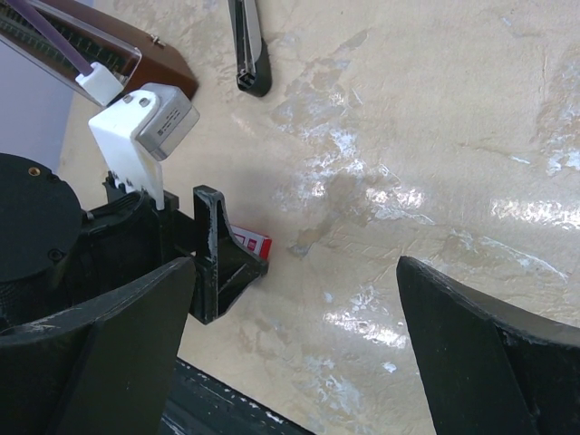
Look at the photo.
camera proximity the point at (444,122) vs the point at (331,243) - the point at (444,122)
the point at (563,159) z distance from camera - 21.3 cm
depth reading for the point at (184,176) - 41.9 cm
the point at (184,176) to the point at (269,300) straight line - 19.0 cm
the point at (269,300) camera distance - 32.4 cm
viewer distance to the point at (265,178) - 34.7 cm
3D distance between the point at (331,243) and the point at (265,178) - 9.8 cm
